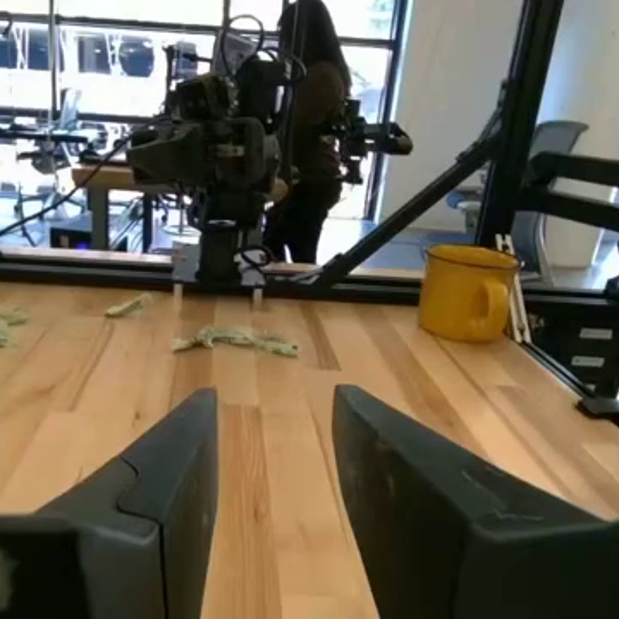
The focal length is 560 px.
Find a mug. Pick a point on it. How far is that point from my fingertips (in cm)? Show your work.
Where the fingertips would meet: at (282, 412), depth ≈ 11.0 cm
Mug: at (466, 289), depth ≈ 63.4 cm
Ahead = object depth − fingertip depth = 63.4 − 11.0 = 52.4 cm
Right of the fingertips ≈ 25.9 cm
Down from the fingertips ≈ -4.8 cm
Straight-line distance = √(ahead² + right² + down²) = √(52.4² + 25.9² + (-4.8)²) = 58.6 cm
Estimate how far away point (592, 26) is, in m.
3.51
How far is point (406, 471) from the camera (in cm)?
7.2
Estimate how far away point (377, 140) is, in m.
1.94
